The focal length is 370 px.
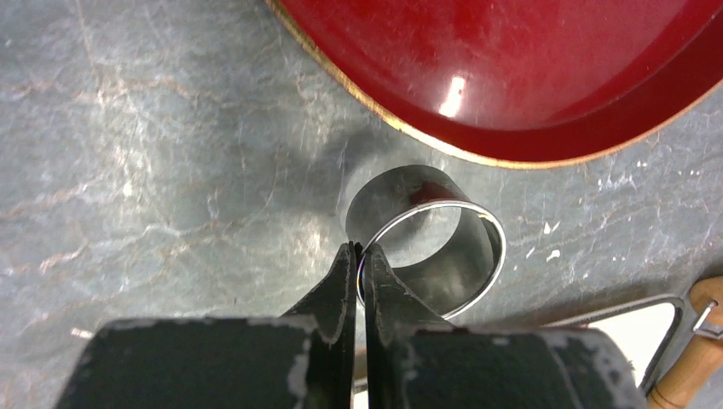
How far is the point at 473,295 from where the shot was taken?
155 mm

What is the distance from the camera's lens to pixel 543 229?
0.221m

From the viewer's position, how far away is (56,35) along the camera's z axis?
10.6 cm

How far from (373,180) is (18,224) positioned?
0.124 metres

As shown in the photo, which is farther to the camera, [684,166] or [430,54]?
[684,166]

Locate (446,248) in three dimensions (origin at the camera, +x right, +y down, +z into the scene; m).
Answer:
(0.039, 0.021, 0.182)

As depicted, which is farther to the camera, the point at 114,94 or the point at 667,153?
the point at 667,153

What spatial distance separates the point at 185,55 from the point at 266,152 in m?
0.041

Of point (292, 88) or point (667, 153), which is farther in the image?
point (667, 153)

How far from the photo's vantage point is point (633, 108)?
0.180m

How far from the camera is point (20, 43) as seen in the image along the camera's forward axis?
10.4 centimetres

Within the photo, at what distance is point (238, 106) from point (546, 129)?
138mm

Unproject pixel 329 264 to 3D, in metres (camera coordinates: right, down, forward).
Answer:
(-0.018, 0.028, 0.175)

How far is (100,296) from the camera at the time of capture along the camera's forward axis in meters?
0.143

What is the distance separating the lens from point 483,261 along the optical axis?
158 millimetres

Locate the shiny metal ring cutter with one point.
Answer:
[396, 192]

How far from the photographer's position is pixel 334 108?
144 mm

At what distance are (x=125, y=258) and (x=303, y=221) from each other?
6.9 cm
